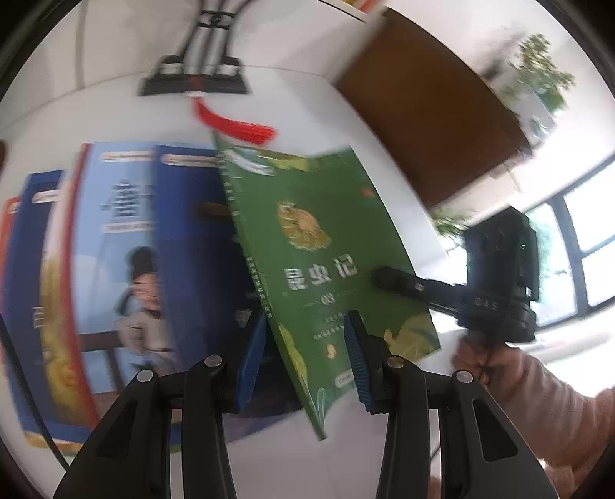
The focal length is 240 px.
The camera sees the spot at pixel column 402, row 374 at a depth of 67 millimetres.
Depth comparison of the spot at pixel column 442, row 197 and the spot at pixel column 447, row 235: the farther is the spot at pixel column 447, row 235.
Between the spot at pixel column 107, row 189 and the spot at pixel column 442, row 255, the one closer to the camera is the spot at pixel column 107, row 189.
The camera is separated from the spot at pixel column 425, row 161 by 377 millimetres.
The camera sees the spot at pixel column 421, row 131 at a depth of 358 millimetres.
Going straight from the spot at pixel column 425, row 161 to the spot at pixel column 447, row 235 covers 1472 millimetres.
